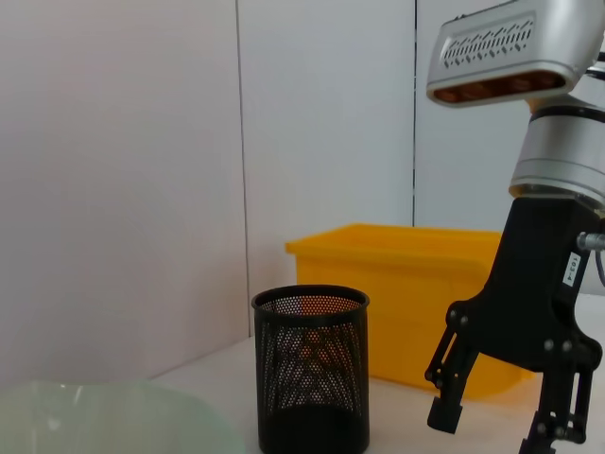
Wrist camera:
<question>How far off is the bin seen at (416, 293) from whoever took this picture? In metres, please.</question>
<answer>0.471 m.</answer>
<question>What is the distance between the camera and the pen holder seen at (310, 369)? In metres, please.</question>
<answer>Its depth is about 0.372 m.</answer>
<question>What's the distance to the spot at (247, 231) from the camera position? In metres, please.</question>
<answer>0.621 m from the camera.</answer>
<question>Distance of the spot at (147, 29) from the lens? In metres, please.</question>
<answer>0.503 m, roughly.</answer>
<question>What distance is the spot at (116, 66) from the camera at? In metres, please.</question>
<answer>Roughly 0.479 m.</answer>
<question>Depth to the spot at (139, 165), please. In metres, please.</question>
<answer>Roughly 0.503 m from the viewpoint.</answer>
<question>What's the distance from my viewpoint to the spot at (404, 36)? In metres, please.</question>
<answer>That's 0.878 m.</answer>
